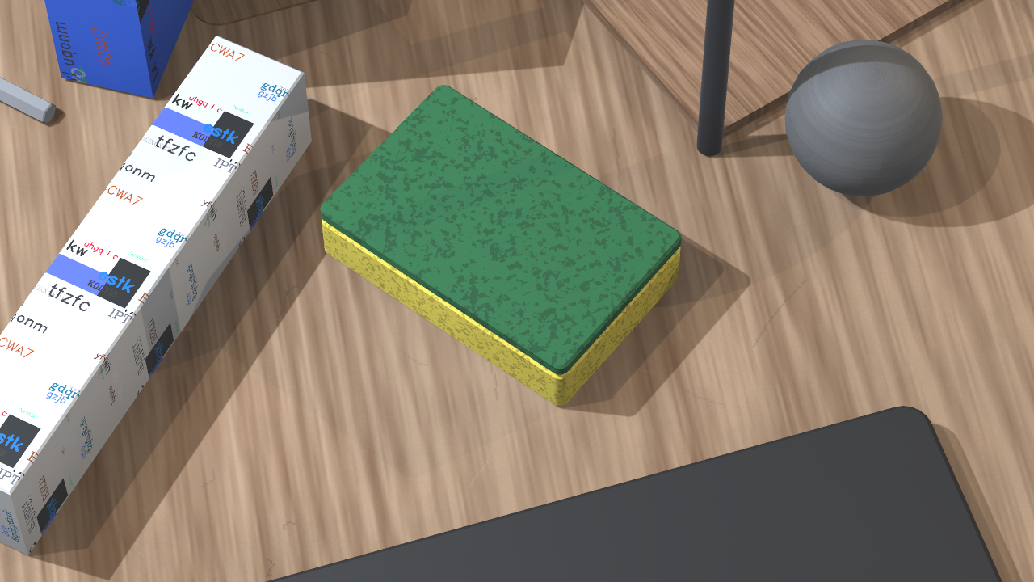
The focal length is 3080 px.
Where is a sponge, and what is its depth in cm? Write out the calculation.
Location: (501, 243)
Endpoints: (371, 154), (633, 328)
Size in the image = sqrt((633 - 371)**2 + (328 - 154)**2) = 315 px
Physical size ~ 11.4 cm
Depth = focal length * physical size / size in the image = 3080 * 11.4 / 315 = 111.5 cm
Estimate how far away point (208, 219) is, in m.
1.08
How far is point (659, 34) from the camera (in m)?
1.17
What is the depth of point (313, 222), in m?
1.13
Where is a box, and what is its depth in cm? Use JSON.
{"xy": [139, 273], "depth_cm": 106.4}
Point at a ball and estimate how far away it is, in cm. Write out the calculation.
Location: (863, 117)
Endpoints: (798, 161), (928, 74)
Size in the image = sqrt((928 - 798)**2 + (161 - 74)**2) = 156 px
Physical size ~ 5.6 cm
Depth = focal length * physical size / size in the image = 3080 * 5.6 / 156 = 110.6 cm
